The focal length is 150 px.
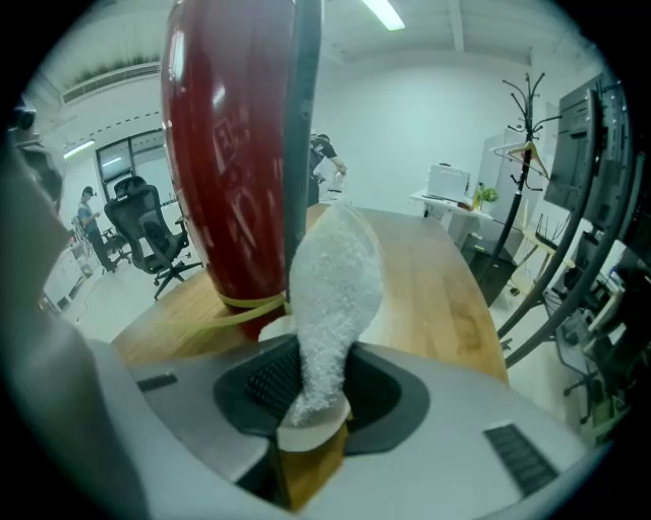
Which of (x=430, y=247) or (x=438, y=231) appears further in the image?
(x=438, y=231)

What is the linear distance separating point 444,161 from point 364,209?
5.931ft

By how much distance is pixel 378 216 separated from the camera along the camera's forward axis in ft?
1.94

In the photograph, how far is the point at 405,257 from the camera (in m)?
0.34

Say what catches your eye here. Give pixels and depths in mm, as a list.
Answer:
- cloth [335, 284]: 77 mm

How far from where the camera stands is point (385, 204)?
87.75 inches

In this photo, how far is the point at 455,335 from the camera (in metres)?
0.17

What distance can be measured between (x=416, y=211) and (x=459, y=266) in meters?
2.06

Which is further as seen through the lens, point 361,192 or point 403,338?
point 361,192

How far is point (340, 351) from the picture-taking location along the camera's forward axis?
75 mm

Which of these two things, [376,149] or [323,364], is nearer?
[323,364]

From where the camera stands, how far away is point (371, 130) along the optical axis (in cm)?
181.7

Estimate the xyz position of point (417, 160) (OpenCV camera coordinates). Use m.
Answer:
(1.233, -1.295, 1.653)

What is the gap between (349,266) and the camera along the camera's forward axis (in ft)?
0.25

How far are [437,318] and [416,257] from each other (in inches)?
6.97

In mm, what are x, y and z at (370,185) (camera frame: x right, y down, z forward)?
(729, -1156, 2241)

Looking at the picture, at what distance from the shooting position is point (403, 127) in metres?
1.54

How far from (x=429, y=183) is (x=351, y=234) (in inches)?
53.59
